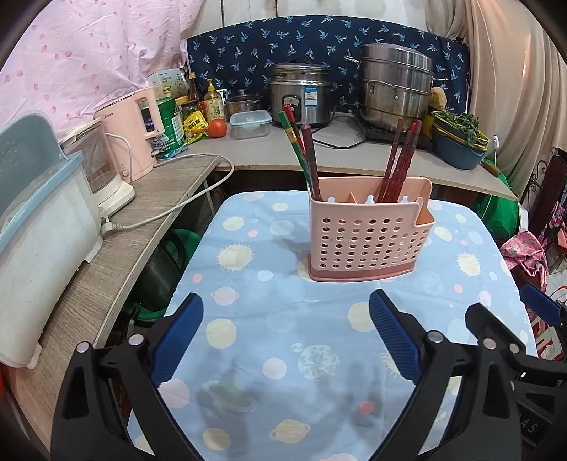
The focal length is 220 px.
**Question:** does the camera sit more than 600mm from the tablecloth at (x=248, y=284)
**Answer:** No.

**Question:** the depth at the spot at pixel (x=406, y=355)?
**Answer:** 68mm.

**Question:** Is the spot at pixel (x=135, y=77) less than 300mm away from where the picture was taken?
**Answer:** No.

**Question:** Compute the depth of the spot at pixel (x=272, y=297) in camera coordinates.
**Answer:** 316mm.

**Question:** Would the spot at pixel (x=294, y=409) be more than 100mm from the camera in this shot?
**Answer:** Yes.

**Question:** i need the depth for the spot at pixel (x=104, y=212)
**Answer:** 360mm.

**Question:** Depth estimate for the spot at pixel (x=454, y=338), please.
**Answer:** 220mm.

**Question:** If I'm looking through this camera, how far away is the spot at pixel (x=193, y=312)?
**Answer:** 99mm.

